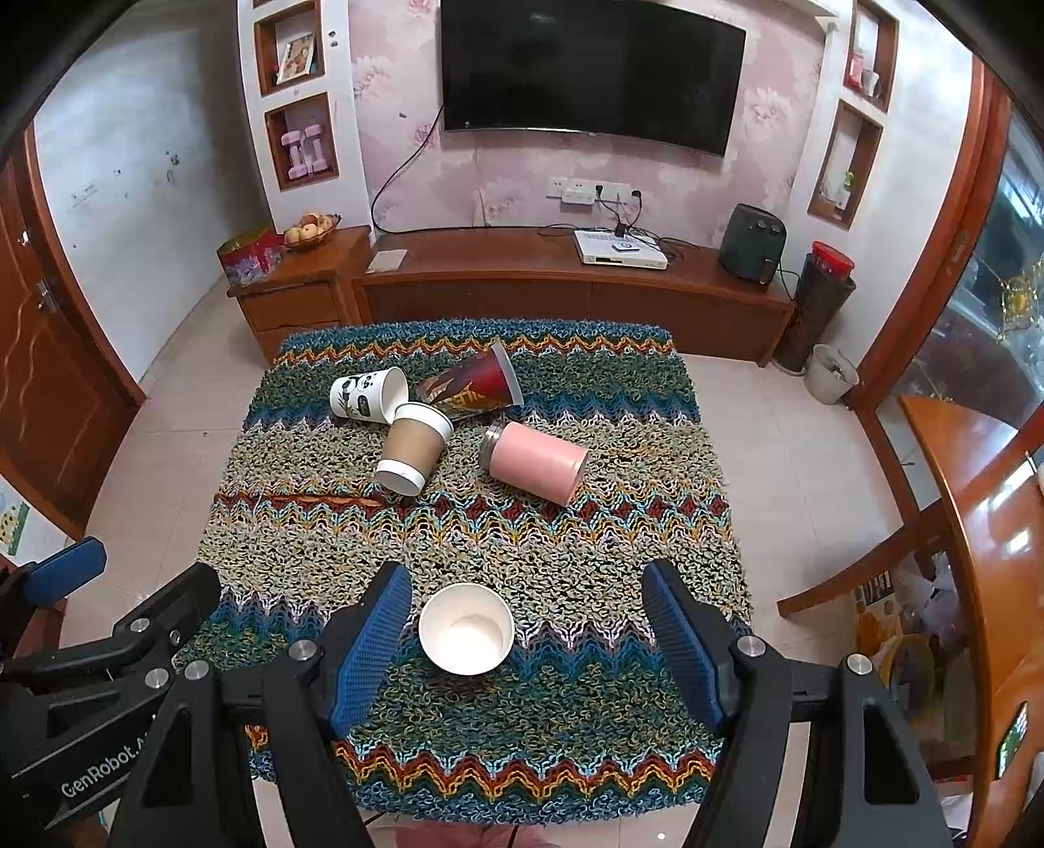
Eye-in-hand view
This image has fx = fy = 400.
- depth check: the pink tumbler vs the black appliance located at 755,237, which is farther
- The black appliance
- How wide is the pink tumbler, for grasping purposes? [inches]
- Roughly 2.4 in
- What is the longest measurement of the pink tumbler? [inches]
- Roughly 4.3 in
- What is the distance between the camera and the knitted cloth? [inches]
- Roughly 12.1 in
